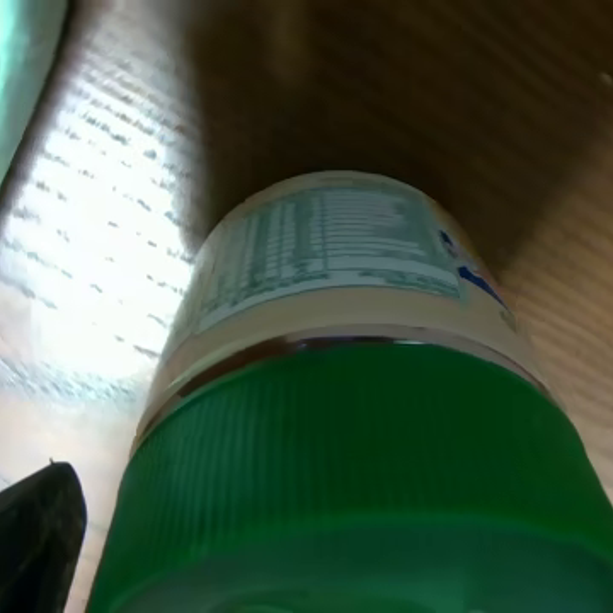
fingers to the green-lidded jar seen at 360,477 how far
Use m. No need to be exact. About 0.05 m straight-line.
